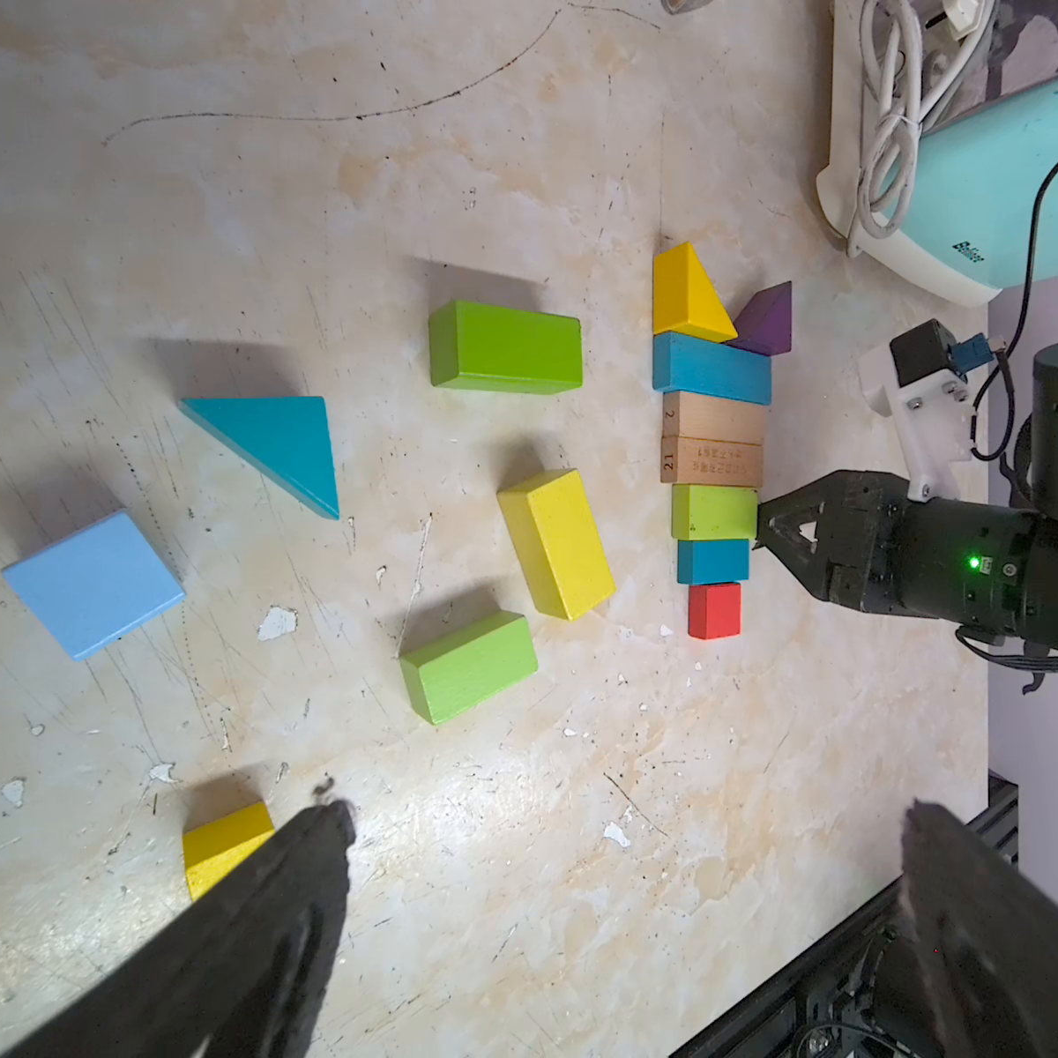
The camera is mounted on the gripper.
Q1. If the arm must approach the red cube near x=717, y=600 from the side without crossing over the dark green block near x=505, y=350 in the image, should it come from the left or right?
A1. Right

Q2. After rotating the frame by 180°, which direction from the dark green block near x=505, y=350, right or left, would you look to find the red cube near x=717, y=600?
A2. Left

